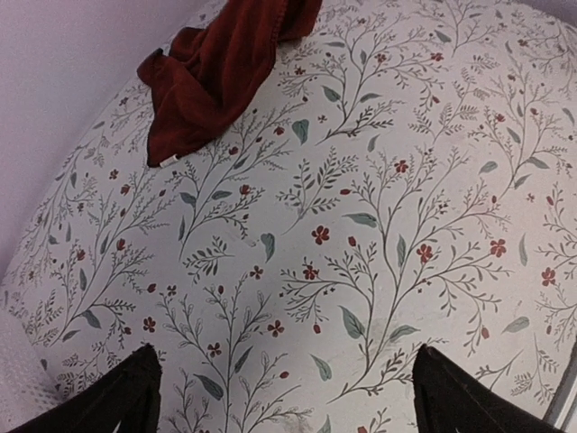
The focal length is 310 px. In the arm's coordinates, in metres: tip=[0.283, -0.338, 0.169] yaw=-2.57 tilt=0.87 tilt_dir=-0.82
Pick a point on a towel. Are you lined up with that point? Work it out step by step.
Towel: at (211, 74)
Where the gripper would land if lowered straight down: (327, 348)
Error right in the picture ≈ -0.130 m
Error up in the picture ≈ 0.324 m
Picture right, in the arm's axes = (cos(yaw), sin(yaw)) = (cos(-2.57), sin(-2.57)) = (-0.841, -0.541)
Picture up, in the arm's axes = (-sin(yaw), cos(yaw)) = (0.541, -0.841)
Move = error right * picture right + error up * picture up = -0.130 * (-0.841, -0.541) + 0.324 * (0.541, -0.841) = (0.285, -0.202) m
New position = tip + move = (0.283, -0.338) + (0.285, -0.202) = (0.568, -0.540) m
Length of the move = sqrt(0.285^2 + (-0.202)^2) = 0.349 m
Lined up (within 0.02 m)? 0.349 >= 0.02, so no
